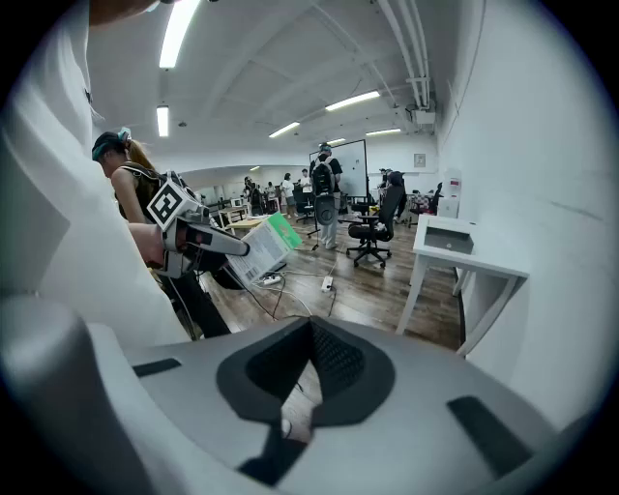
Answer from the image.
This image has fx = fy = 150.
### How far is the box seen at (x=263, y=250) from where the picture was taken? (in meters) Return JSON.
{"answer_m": 0.24}

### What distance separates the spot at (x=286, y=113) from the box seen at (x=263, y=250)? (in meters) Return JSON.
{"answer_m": 5.11}

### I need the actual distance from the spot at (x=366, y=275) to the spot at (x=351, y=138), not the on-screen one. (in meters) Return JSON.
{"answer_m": 5.84}

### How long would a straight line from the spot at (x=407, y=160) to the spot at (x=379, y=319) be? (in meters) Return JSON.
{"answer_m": 6.05}

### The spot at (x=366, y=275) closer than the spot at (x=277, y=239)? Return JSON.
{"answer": false}

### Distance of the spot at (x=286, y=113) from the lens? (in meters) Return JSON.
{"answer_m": 3.43}

